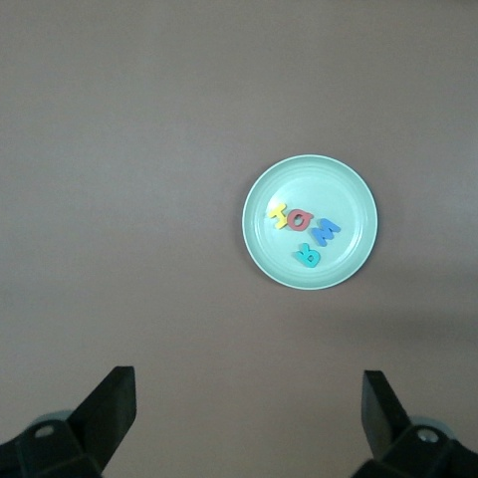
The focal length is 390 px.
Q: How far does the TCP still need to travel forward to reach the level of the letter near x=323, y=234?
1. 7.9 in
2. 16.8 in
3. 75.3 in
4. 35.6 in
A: 2.
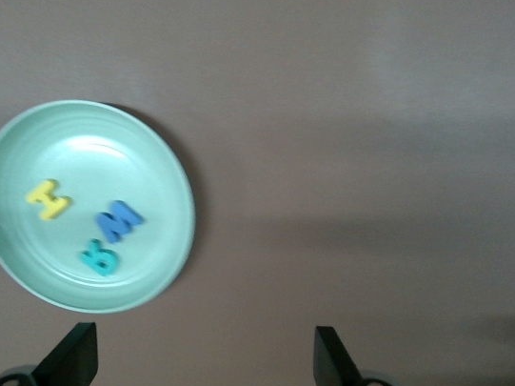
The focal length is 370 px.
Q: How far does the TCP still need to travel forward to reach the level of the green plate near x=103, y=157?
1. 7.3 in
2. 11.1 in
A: 1.
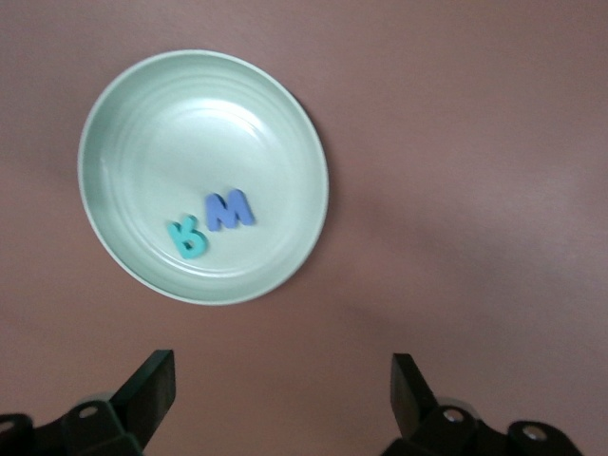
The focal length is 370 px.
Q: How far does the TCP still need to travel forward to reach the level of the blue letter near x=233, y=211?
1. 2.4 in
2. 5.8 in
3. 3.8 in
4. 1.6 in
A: 2.
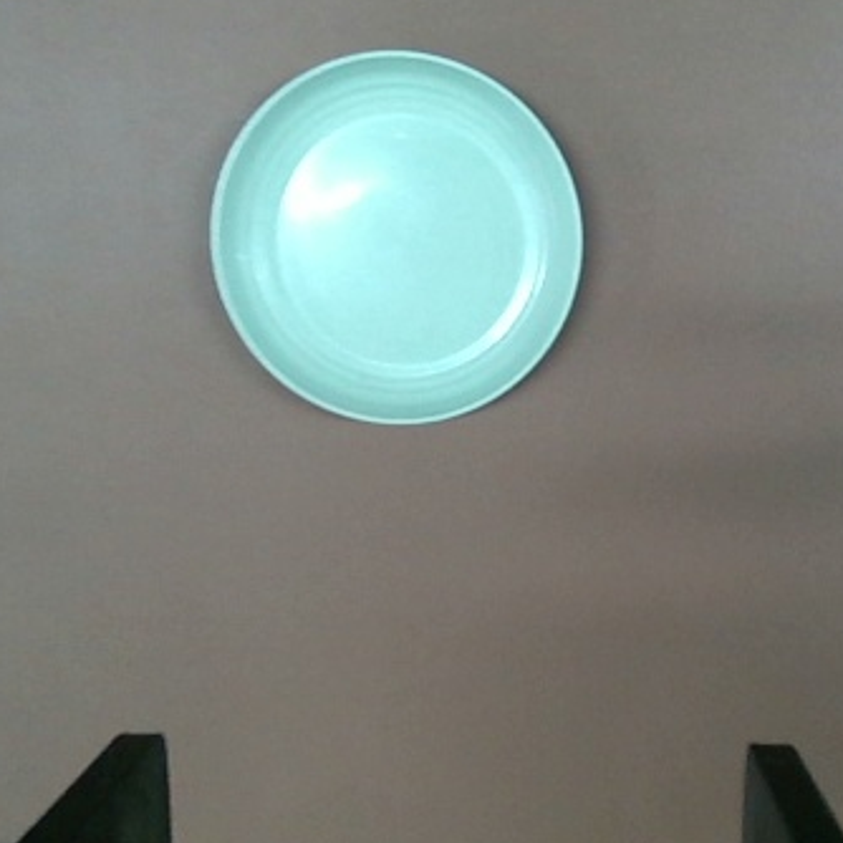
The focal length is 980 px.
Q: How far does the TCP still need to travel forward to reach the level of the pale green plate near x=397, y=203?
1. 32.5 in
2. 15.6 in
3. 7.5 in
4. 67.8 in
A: 2.
